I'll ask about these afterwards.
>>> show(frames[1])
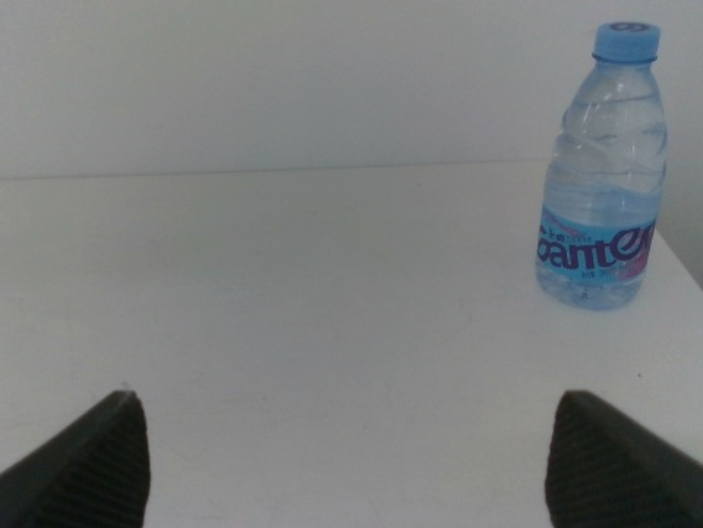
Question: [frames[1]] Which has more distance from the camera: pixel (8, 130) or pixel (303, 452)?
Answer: pixel (8, 130)

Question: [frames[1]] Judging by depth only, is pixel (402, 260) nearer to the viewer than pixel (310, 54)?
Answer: yes

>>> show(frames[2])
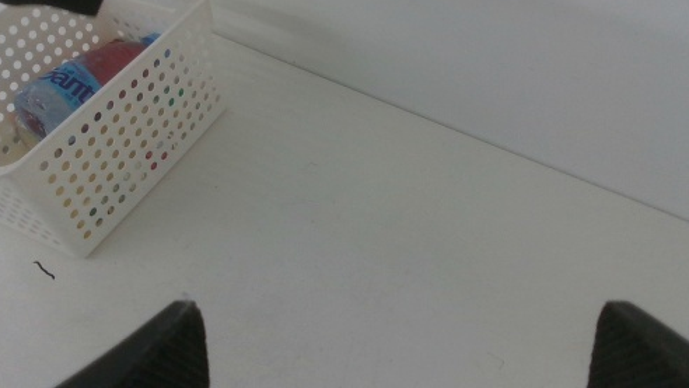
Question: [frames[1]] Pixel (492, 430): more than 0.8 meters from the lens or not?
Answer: no

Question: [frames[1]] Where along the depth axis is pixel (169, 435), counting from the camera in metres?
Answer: 0.344

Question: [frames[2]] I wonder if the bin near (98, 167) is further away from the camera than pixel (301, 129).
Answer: no

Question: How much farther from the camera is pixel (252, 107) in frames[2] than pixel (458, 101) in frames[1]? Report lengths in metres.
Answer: 0.114

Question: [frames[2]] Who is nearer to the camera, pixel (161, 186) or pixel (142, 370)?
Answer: pixel (142, 370)

